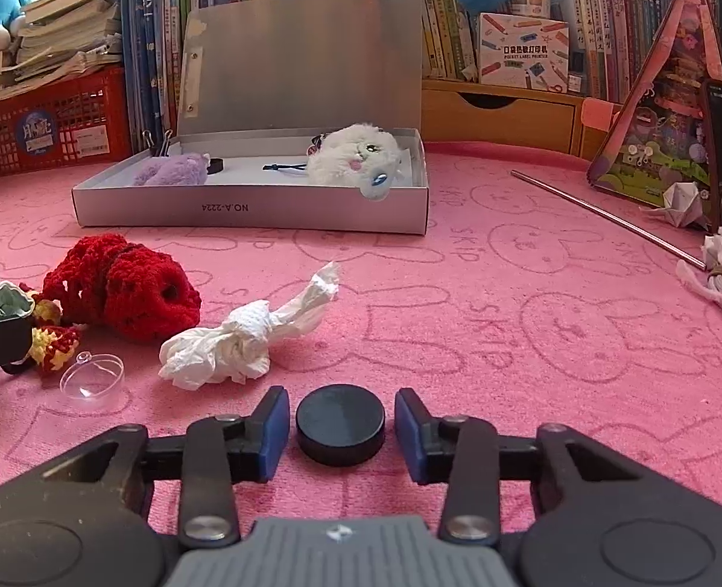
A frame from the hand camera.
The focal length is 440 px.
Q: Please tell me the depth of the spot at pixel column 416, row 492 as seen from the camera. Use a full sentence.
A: Looking through the camera, the spot at pixel column 416, row 492 is about 13.9 centimetres away.
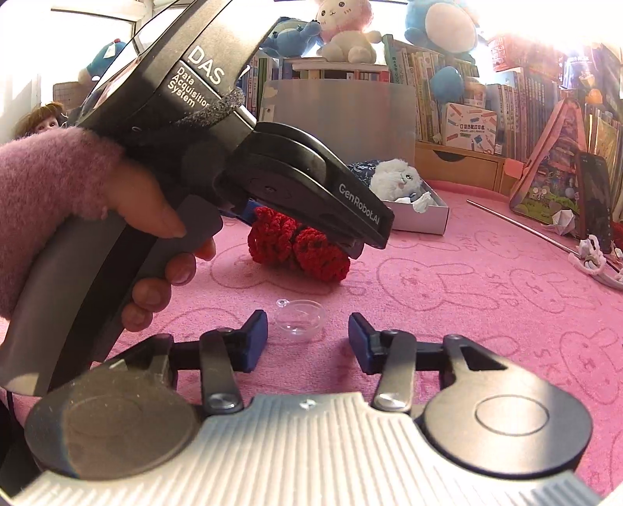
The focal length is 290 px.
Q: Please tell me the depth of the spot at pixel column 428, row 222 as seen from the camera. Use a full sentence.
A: Looking through the camera, the spot at pixel column 428, row 222 is about 31.3 centimetres away.
